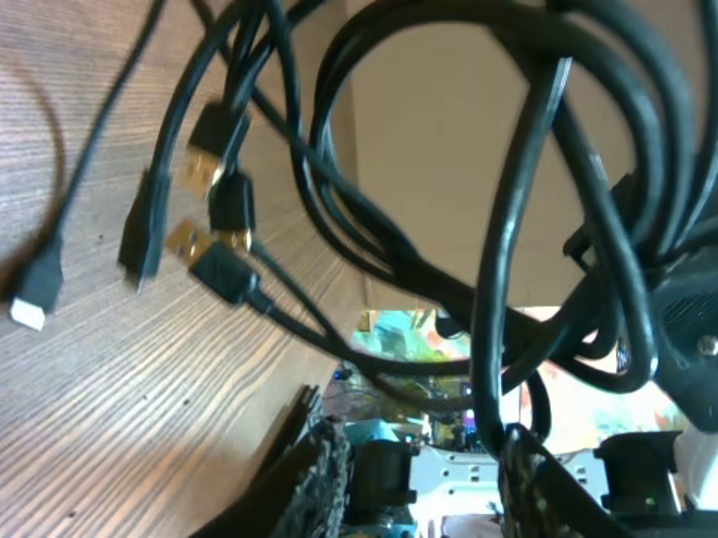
> How much more must the gripper move forward for its fingers to be level with the small plug at [36, 286]?
approximately 14.6 cm
> How far do I need to slide sideways to line up with the small plug at [36, 286]?
left 20.1 cm
